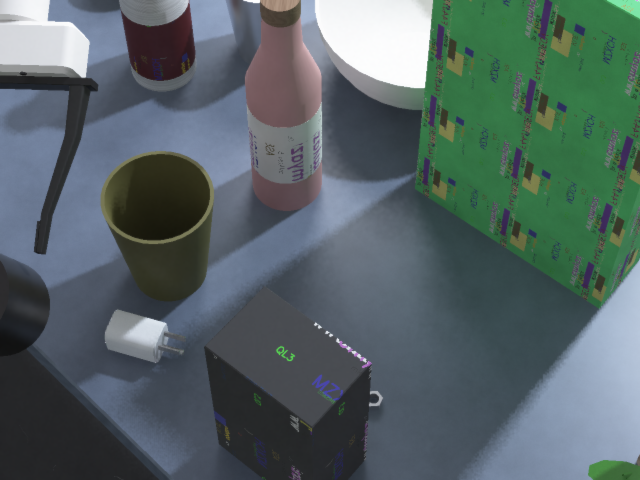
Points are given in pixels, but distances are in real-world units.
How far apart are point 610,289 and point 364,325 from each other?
201 mm

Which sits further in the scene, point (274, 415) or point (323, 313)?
point (323, 313)

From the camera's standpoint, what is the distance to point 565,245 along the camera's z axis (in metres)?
1.078

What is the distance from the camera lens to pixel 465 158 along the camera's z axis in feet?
3.573

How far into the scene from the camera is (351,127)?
47.69 inches

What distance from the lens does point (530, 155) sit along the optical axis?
1.027 m

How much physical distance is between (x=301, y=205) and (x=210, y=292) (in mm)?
112

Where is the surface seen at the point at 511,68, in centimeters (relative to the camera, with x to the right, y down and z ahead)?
(13.7, -12.2, 97.1)

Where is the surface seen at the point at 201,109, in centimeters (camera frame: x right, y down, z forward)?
(-10.7, -11.7, 122.3)

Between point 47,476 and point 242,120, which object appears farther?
point 47,476

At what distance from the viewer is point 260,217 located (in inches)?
45.60

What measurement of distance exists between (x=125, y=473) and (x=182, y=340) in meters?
0.796

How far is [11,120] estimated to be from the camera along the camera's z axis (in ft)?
3.992

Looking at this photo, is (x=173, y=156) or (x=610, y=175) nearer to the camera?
(x=610, y=175)

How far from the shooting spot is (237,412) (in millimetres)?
960

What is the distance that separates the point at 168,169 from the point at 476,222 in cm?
26.4

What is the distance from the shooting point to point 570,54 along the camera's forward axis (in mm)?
918
